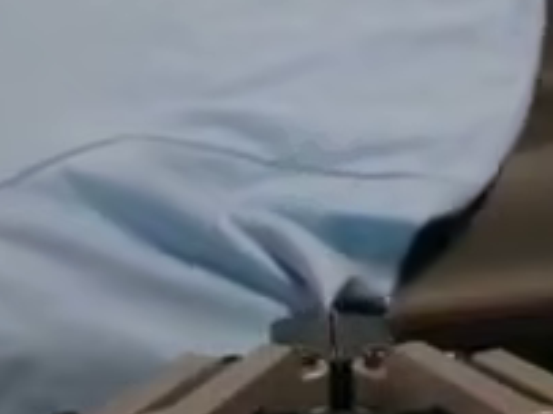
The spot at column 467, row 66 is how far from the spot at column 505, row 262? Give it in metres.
0.082 m
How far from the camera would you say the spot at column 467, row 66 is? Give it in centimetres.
32.0 cm
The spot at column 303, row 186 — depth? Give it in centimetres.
28.1 cm
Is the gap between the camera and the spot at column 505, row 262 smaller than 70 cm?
yep
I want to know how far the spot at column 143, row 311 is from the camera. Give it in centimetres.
26.4 cm
